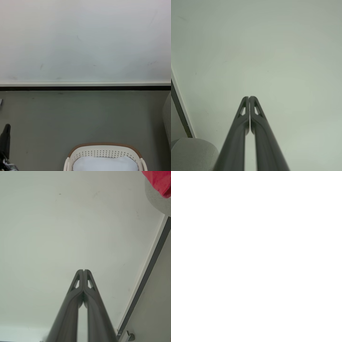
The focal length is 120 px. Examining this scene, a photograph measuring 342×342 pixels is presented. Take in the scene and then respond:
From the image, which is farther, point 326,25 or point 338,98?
point 338,98

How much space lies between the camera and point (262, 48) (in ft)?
1.978

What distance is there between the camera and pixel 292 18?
550 mm

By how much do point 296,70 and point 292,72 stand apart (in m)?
0.021

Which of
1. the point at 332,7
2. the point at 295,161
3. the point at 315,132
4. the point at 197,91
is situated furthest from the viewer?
the point at 295,161

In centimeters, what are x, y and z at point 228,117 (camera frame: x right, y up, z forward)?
(-19.6, -22.8, 80.2)

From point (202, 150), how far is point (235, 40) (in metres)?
0.613

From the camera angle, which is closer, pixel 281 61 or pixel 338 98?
pixel 281 61

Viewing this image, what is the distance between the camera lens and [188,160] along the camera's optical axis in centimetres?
52.4

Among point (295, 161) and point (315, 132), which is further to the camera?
point (295, 161)

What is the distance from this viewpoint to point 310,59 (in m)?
0.643

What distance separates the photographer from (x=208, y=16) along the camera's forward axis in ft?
1.707

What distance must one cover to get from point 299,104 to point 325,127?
316mm

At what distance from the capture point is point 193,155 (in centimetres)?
55.2

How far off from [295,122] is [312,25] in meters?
0.614

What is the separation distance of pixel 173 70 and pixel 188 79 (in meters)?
0.095

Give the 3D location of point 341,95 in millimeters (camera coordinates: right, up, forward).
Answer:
(526, -61, 747)

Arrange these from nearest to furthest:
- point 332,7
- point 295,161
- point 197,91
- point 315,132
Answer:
point 332,7 → point 197,91 → point 315,132 → point 295,161

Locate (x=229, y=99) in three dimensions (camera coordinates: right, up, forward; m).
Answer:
(-0.175, -0.090, 0.734)

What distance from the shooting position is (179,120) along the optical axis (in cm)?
78.3

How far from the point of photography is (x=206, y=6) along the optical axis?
0.503m

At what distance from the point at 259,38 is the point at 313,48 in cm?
27.7

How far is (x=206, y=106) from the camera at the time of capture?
75.4 centimetres
